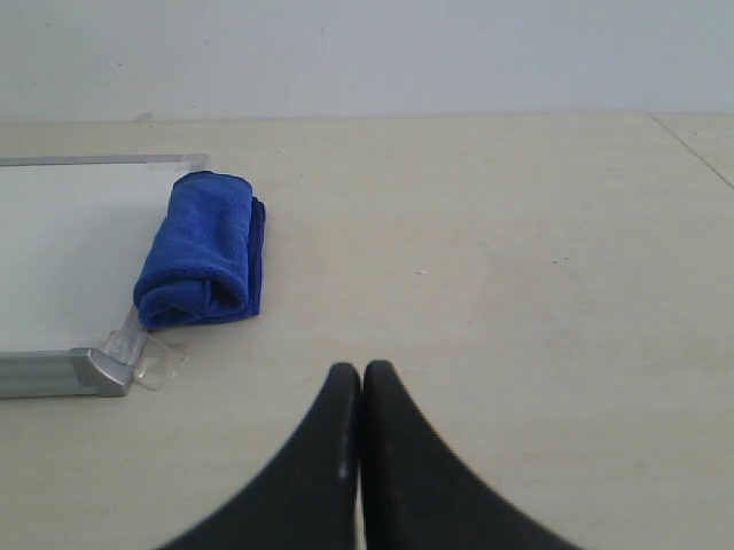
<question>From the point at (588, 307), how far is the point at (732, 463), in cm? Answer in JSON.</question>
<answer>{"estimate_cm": 12.6}</answer>
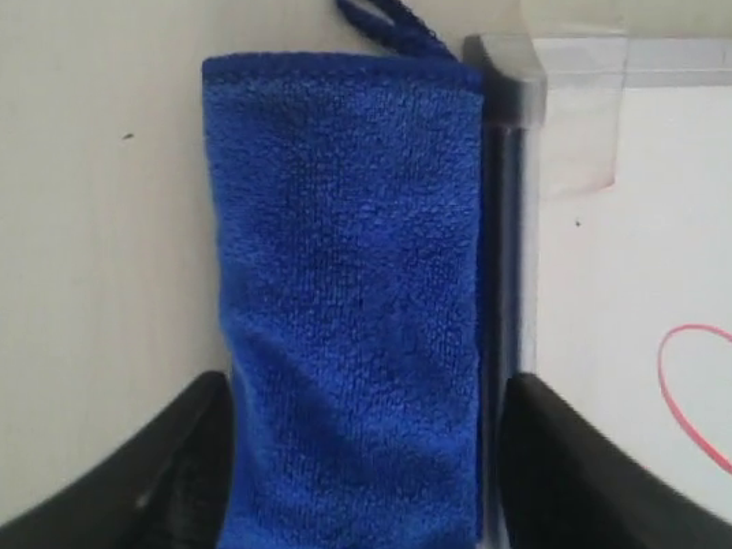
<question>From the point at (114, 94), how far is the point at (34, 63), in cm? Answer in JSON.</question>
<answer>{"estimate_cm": 1.8}</answer>
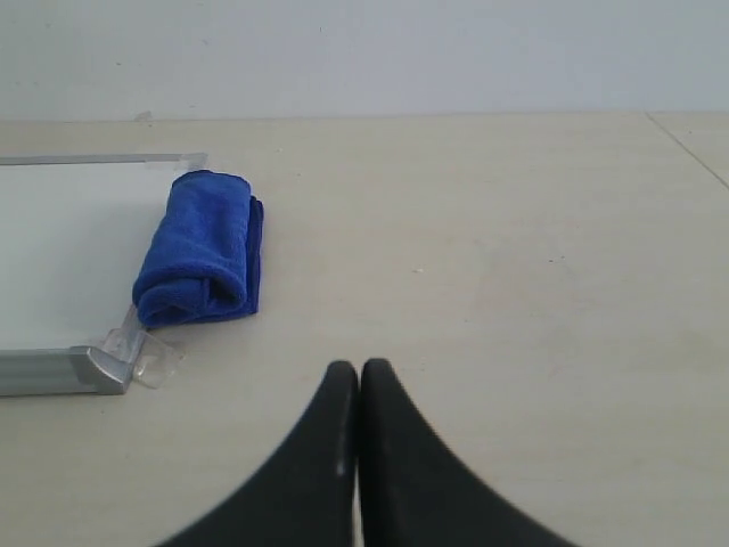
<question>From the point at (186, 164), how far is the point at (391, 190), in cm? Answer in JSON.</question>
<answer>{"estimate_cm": 20.7}</answer>
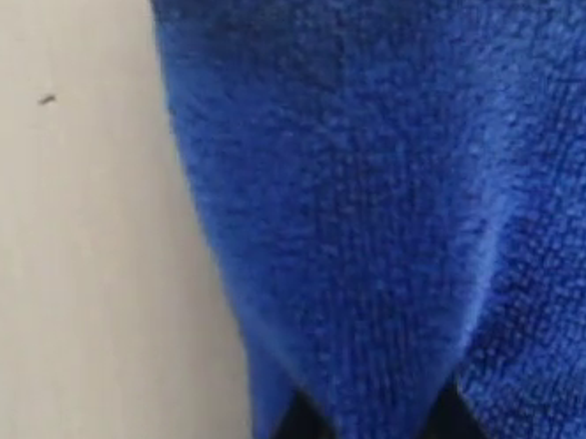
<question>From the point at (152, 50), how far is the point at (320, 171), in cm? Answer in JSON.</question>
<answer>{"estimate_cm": 4.2}</answer>
